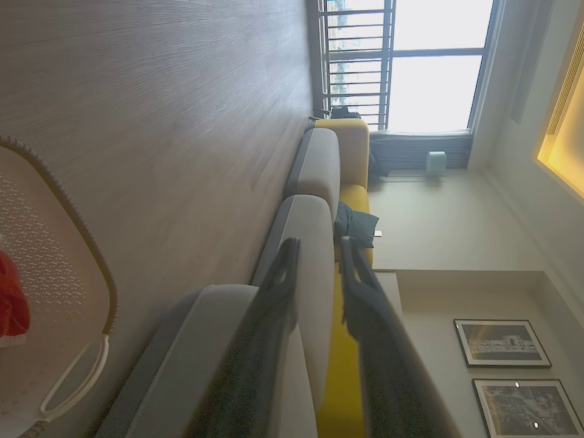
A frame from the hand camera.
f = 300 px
- Where in the image do you see the basket, and how far from the camera (in meters)?
- 63,201, 0.38 metres
- Pixel 431,17 is how far from the camera (meters)?
- 3.17 metres
